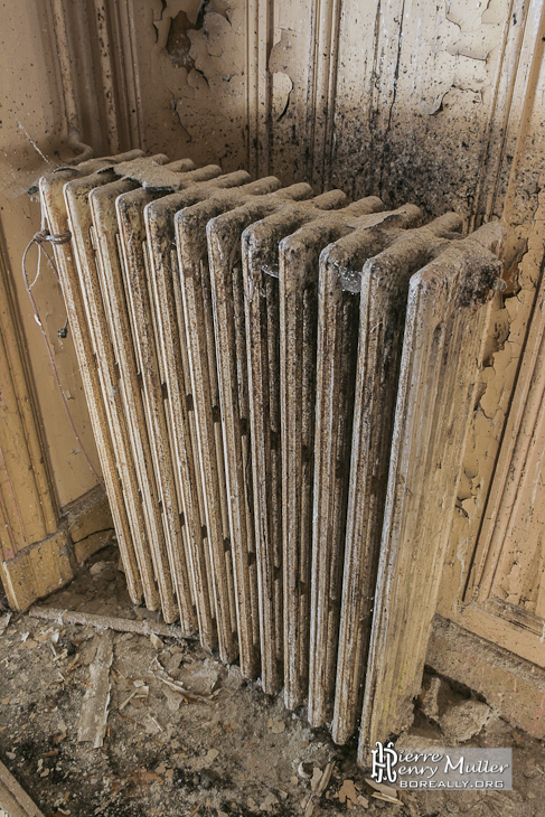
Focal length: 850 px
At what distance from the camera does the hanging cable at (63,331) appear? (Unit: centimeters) 155.5 cm
